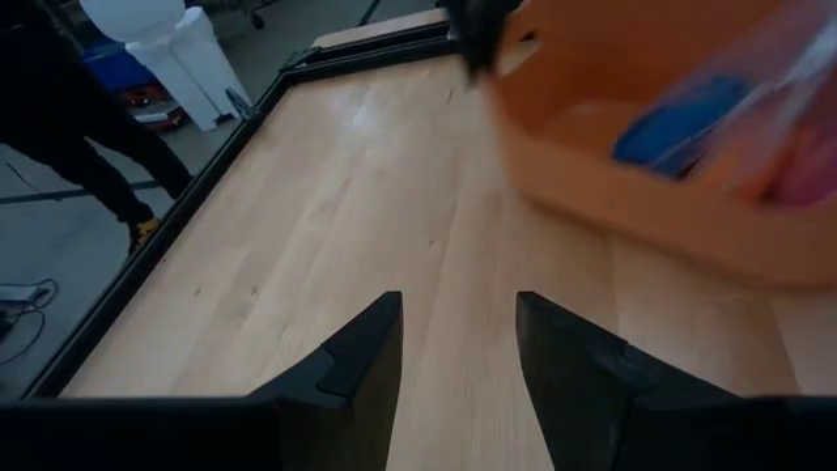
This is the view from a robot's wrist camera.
| fingertips to the tray at pixel column 654, row 209 along approach axis | 0.165 m |
| the tray at pixel column 654, row 209 side relative to gripper (left/right) | right |
